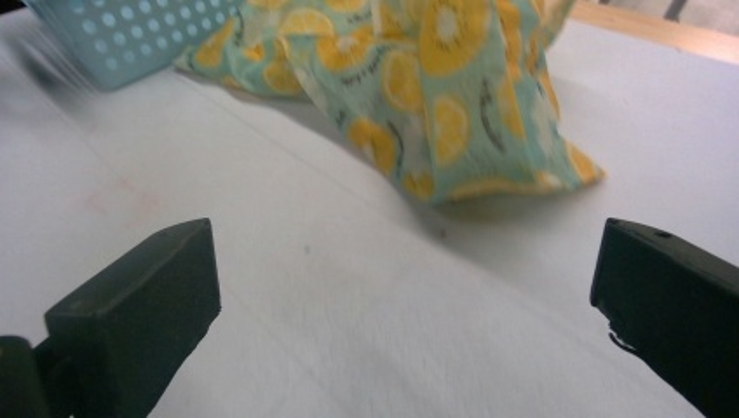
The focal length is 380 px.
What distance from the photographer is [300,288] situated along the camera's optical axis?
7.84 inches

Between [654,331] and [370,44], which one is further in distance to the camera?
[370,44]

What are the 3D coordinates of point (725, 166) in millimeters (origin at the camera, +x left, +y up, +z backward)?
(-229, 27, -241)

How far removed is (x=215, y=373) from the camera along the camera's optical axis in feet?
0.573

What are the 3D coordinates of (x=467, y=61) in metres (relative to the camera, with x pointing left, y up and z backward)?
(-0.047, 0.070, -0.180)

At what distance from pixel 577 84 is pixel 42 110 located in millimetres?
440

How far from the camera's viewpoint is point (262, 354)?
0.585ft

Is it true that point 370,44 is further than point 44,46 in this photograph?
No

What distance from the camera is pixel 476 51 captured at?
0.177 meters

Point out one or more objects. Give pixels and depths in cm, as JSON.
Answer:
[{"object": "cloth", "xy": [436, 96], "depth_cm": 19.2}]

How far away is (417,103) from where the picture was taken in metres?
0.220

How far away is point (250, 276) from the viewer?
0.670ft

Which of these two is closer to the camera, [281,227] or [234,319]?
[234,319]

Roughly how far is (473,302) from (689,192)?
6.30 inches

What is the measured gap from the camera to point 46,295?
0.203 meters

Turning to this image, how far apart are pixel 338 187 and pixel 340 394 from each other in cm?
12.3

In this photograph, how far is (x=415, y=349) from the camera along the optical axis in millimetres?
175

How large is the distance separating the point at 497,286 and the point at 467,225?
4.1 centimetres
